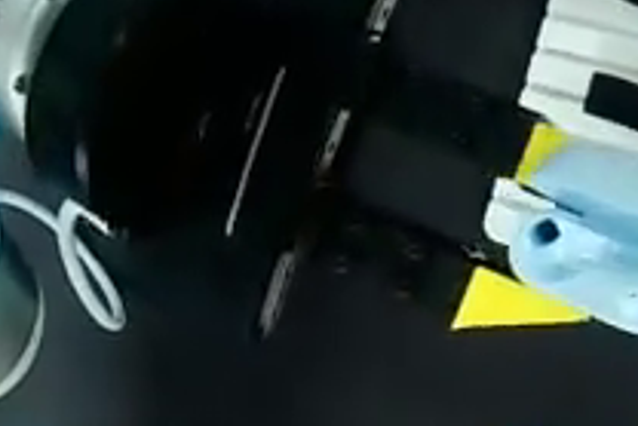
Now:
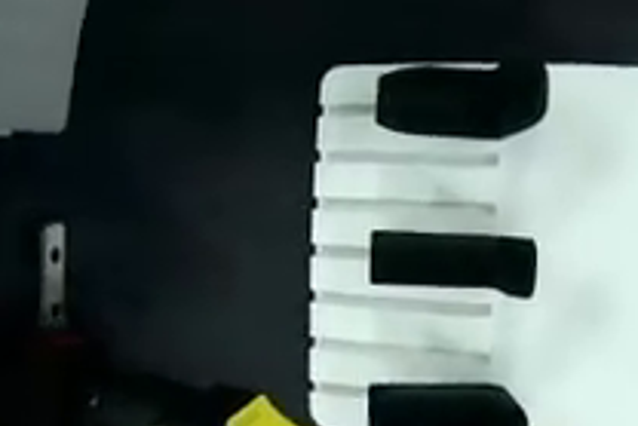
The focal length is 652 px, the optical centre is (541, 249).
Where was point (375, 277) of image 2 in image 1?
[588, 110]
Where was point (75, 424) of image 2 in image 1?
[377, 105]
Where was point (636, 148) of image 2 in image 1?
out of view
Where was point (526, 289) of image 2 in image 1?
out of view
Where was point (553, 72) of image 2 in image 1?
out of view
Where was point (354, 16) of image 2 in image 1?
out of view
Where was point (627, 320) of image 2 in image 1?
out of view
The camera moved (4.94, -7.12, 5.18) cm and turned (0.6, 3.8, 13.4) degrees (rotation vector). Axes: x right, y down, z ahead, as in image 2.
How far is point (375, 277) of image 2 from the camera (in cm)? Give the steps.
Same point in image 1: (588, 110)
Lens distortion: small
Corrected for the turn = (588, 110) rotated by (-0.6, -3.8, -13.4) degrees = (512, 115)
Parallax in y = 115 - 277 = -162 px
Pixels from centre = 115 - 249 = -134 px
Depth = (focal length · move down - pixels from centre · move ahead) / parallax = (652 · (-7.12) - (-134) · 5.18) / (-162) = (-4642.24 - (-694.12)) / (-162) = -3948.12 / (-162) = 24.4 cm
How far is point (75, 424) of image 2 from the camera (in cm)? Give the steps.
Same point in image 1: (377, 105)
Lens distortion: too large to triangulate
Depth by eye ≈ 12.9 cm
